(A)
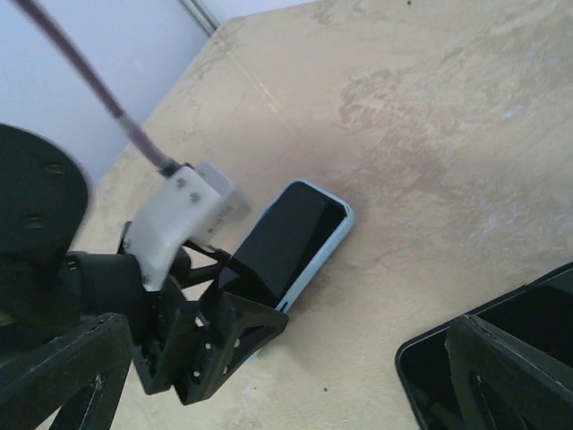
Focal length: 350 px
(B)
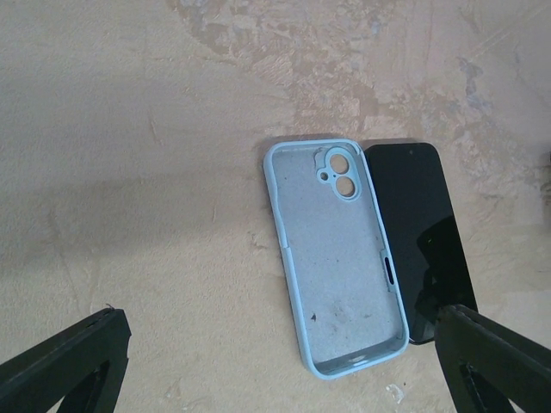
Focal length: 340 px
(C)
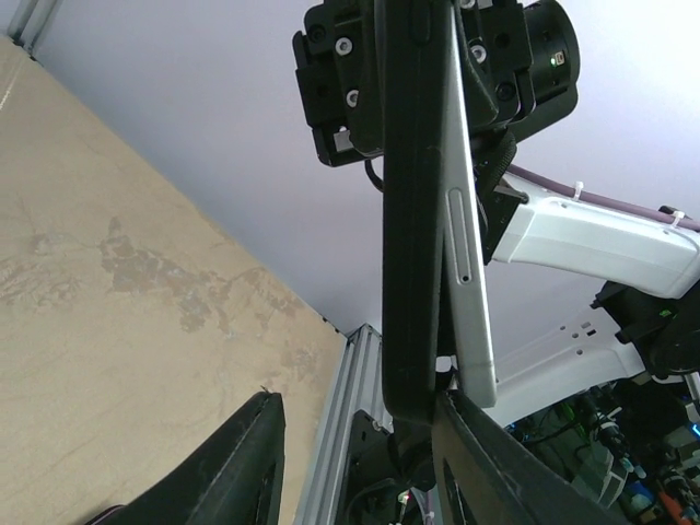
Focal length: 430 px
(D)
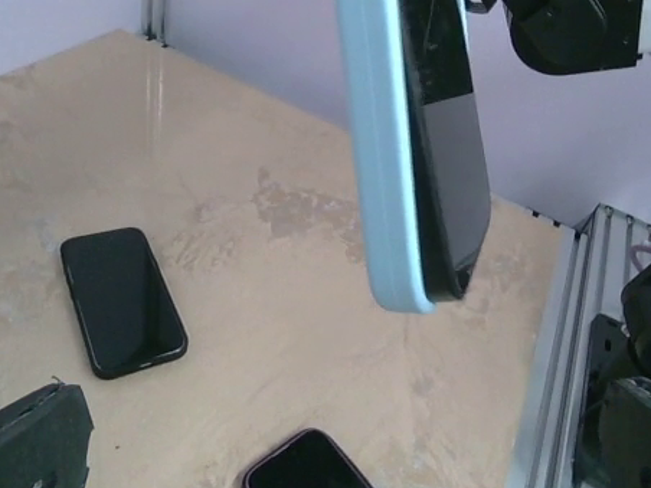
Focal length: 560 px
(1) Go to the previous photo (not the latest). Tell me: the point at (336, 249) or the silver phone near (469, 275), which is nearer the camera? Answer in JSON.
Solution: {"answer": "silver phone near (469, 275)"}
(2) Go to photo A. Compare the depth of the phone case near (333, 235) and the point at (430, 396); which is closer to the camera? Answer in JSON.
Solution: {"answer": "point at (430, 396)"}
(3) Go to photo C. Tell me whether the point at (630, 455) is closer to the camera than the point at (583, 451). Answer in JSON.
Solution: {"answer": true}
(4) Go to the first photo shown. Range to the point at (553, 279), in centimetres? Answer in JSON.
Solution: {"answer_cm": 19.0}
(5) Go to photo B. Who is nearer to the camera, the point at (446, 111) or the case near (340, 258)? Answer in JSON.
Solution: {"answer": "case near (340, 258)"}
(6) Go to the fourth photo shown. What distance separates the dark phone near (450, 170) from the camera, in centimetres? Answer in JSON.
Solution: {"answer_cm": 12.2}
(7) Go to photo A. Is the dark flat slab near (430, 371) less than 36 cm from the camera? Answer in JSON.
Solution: {"answer": true}
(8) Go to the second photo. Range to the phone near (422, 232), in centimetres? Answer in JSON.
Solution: {"answer_cm": 25.2}
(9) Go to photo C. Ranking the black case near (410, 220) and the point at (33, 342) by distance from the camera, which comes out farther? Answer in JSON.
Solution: {"answer": "point at (33, 342)"}
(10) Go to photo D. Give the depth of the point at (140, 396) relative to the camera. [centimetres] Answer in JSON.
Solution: {"answer_cm": 43.7}
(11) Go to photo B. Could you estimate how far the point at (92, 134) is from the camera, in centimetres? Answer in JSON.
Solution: {"answer_cm": 19.4}
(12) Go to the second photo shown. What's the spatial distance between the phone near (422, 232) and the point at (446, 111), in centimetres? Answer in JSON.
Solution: {"answer_cm": 12.9}
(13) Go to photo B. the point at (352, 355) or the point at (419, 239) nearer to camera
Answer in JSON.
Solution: {"answer": "point at (352, 355)"}
